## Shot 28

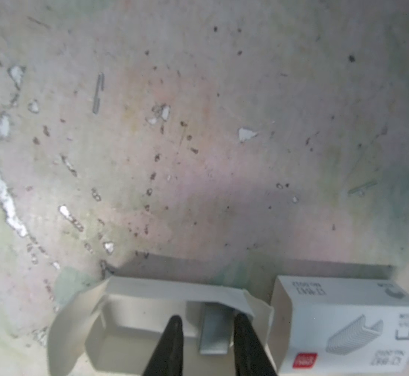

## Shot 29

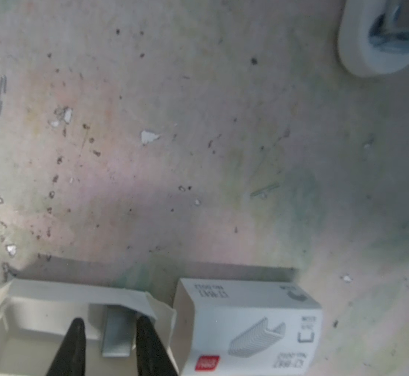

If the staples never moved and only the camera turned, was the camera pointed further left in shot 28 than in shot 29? yes
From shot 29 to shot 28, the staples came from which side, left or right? left
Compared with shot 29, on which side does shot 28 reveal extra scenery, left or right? left
